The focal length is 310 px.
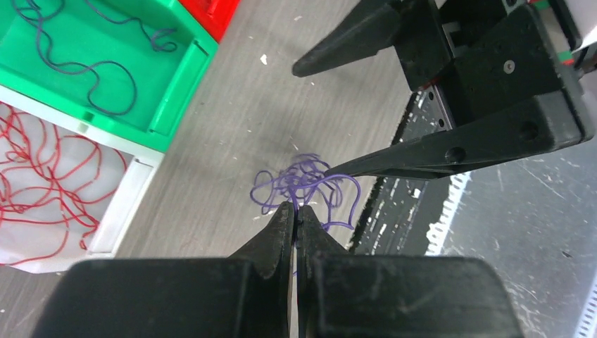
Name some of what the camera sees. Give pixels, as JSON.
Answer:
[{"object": "purple cable", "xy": [304, 182]}]

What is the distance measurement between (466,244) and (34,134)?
54.2 centimetres

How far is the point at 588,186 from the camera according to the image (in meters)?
0.51

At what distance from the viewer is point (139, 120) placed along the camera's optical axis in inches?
12.22

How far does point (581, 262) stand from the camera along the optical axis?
1.706 ft

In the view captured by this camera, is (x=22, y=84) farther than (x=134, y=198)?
No

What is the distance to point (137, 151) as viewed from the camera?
0.27 metres

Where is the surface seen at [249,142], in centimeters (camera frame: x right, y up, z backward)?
(-5.6, 3.2, -34.8)

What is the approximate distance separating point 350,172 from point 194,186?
0.21 m

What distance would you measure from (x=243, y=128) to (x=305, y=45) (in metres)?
0.12

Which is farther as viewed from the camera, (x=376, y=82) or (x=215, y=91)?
(x=376, y=82)

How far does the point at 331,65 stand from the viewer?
0.686 feet

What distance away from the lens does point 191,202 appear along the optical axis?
1.099 feet

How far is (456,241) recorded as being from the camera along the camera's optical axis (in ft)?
1.44

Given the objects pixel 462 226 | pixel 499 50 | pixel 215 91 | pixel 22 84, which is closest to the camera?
pixel 499 50

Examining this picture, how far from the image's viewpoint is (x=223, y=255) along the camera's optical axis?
34.9 cm

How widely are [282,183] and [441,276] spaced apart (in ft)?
1.08

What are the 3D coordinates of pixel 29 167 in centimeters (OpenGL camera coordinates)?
(-25.5, 0.3, -28.5)
